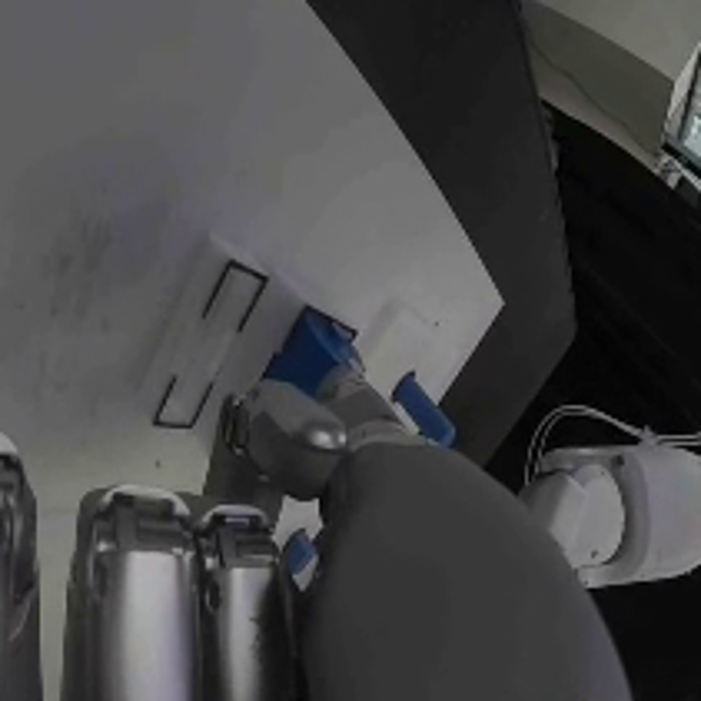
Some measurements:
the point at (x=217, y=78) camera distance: 11.6 cm
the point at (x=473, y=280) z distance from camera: 30.0 cm
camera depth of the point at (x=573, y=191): 139.9 cm
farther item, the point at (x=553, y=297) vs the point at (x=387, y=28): The point at (x=553, y=297)
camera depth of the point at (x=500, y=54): 20.5 cm
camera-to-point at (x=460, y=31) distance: 17.7 cm
